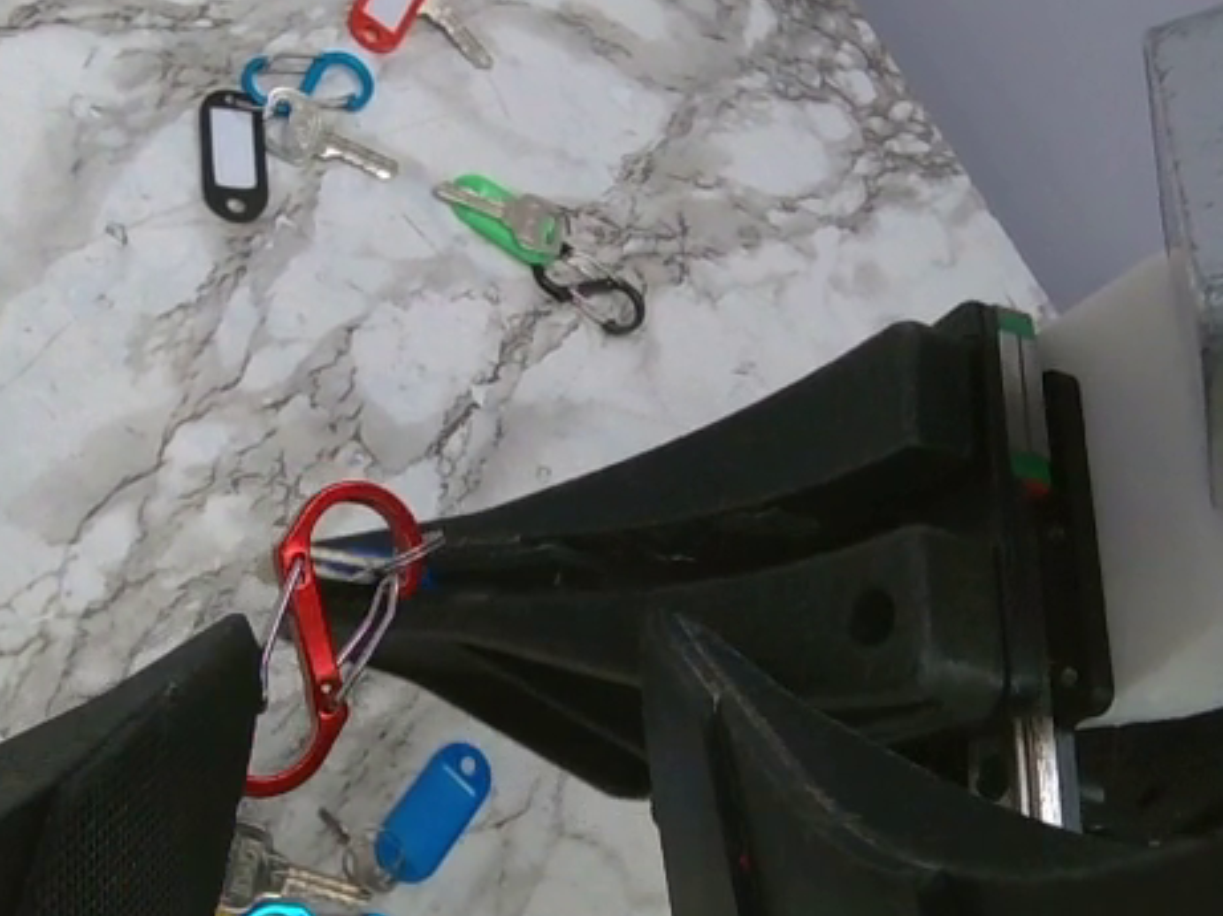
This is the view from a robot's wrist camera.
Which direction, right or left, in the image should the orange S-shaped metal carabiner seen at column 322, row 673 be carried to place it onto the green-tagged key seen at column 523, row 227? right
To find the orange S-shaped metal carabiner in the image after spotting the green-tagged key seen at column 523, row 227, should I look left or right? left
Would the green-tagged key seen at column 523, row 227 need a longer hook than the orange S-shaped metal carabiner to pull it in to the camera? yes
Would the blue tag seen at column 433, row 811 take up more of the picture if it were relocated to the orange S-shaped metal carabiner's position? yes
